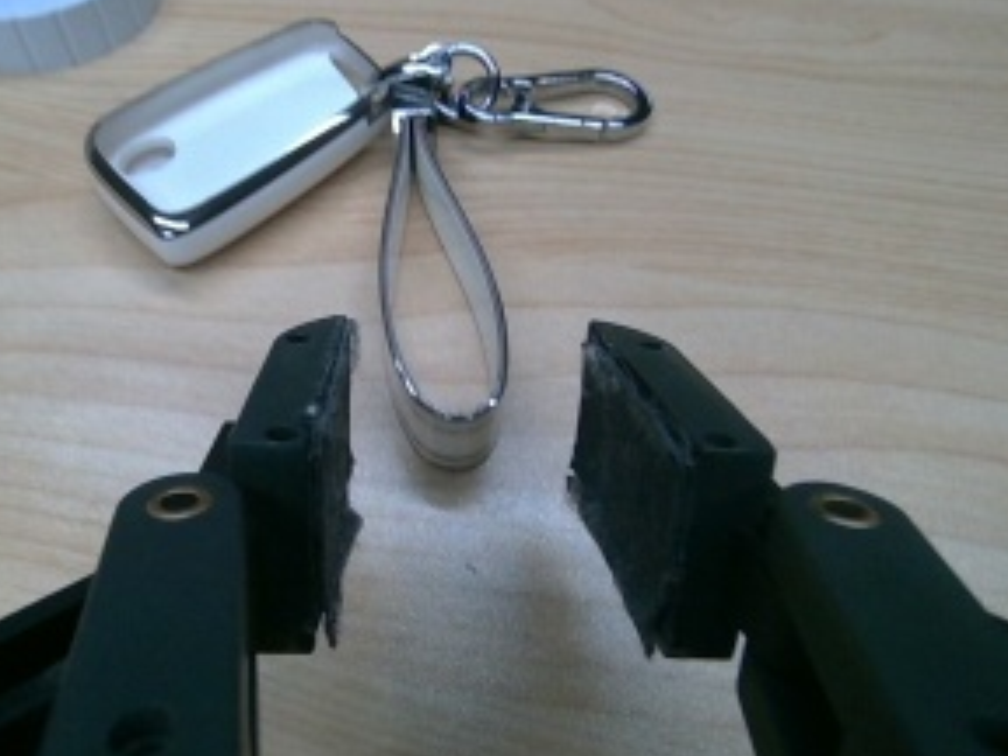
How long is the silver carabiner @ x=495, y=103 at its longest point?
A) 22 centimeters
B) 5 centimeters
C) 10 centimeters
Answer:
B
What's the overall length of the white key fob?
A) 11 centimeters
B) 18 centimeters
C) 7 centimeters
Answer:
C
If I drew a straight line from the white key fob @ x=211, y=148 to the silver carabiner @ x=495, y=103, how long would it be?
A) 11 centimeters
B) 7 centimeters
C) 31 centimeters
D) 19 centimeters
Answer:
B
